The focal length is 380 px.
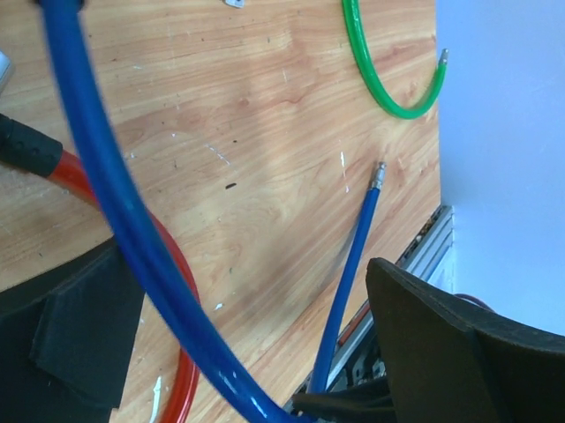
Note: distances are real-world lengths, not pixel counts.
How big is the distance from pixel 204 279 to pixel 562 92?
0.574m

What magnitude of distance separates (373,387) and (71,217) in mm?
188

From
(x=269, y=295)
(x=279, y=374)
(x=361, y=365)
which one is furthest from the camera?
(x=361, y=365)

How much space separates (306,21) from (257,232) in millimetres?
173

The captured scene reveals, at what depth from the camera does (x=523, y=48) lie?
555 millimetres

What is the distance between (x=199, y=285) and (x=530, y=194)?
1.942 ft

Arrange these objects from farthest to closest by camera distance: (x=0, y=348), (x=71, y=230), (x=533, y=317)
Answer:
(x=533, y=317), (x=71, y=230), (x=0, y=348)

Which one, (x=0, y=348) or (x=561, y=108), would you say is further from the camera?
(x=561, y=108)

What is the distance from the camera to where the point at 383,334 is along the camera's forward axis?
128 millimetres

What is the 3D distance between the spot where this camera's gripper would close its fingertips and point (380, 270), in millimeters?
47

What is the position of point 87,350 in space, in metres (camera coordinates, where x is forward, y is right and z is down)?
(0.093, -0.050, 0.036)

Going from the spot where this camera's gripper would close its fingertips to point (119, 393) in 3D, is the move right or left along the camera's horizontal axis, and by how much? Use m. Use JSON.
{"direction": "left", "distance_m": 0.041}

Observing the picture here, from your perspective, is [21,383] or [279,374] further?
[279,374]

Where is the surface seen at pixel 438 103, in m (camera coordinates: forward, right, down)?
(0.642, 0.254, -0.177)

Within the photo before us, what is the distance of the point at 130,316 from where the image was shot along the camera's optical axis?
4.90 inches

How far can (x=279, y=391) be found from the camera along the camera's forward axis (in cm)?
33.1

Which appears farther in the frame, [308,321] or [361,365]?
[361,365]

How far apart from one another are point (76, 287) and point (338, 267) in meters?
0.320

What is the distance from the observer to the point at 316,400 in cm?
21.1

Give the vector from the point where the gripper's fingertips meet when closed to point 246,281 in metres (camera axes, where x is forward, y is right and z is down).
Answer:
(0.133, -0.016, 0.032)

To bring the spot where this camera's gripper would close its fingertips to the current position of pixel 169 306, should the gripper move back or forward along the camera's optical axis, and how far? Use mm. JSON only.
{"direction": "back", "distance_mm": 23}

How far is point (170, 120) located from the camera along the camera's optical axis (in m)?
0.214

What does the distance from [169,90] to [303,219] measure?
0.164m

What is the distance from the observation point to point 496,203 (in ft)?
2.168

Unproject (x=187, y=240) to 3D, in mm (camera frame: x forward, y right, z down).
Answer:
(233, -59, 18)

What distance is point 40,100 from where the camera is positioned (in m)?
0.159

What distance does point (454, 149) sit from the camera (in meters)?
0.661
